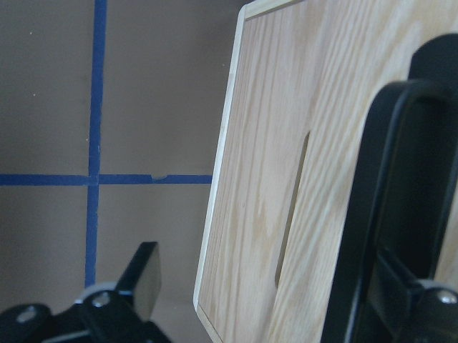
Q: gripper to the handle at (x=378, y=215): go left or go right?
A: right
